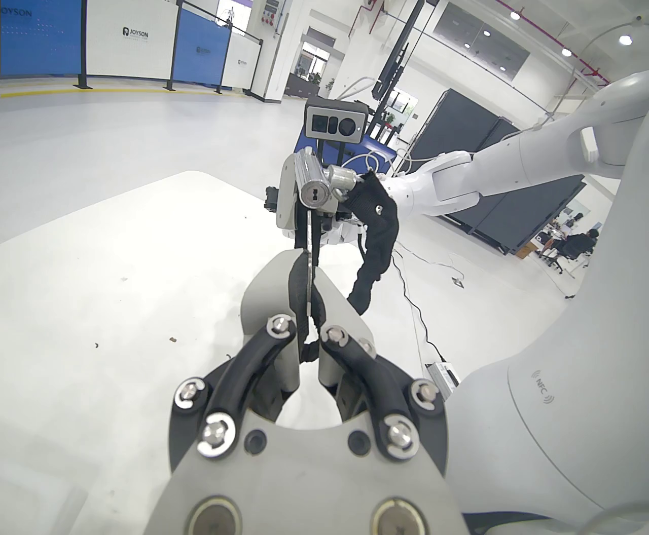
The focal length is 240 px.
<question>Please estimate how far the thin metal key at pixel (309, 238) lies from the silver lock at pixel (316, 183).
a: 2.0 cm b: 4.1 cm</question>
<answer>b</answer>
<question>Let me know whether the silver lock at pixel (316, 183) is farther from the camera than 20 cm.
a: No b: Yes</question>
<answer>a</answer>
<question>What's the spatial distance between the spot at (159, 68) and the spot at (407, 404)?
a: 474.5 cm b: 836.0 cm</question>
<answer>a</answer>
<question>please estimate depth for the thin metal key at pixel (309, 238)
a: 17.7 cm b: 9.4 cm</question>
<answer>a</answer>
<question>How much farther than the spot at (407, 404) is the spot at (251, 272) from the camera?
a: 182.1 cm b: 88.0 cm c: 42.5 cm d: 20.5 cm</question>
<answer>c</answer>
